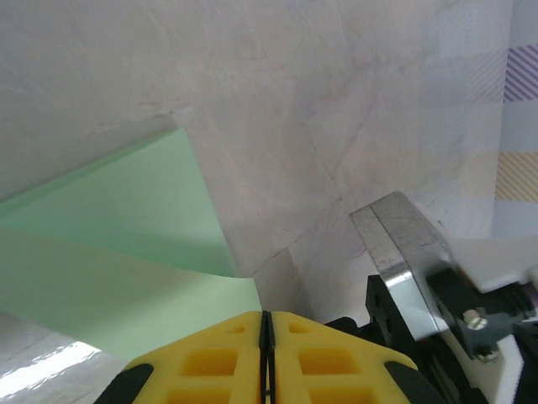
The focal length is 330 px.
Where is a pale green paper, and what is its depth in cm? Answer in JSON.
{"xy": [126, 305], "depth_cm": 11.1}
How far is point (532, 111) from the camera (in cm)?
52.9
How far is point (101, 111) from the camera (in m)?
0.103
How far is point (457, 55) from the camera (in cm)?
34.2
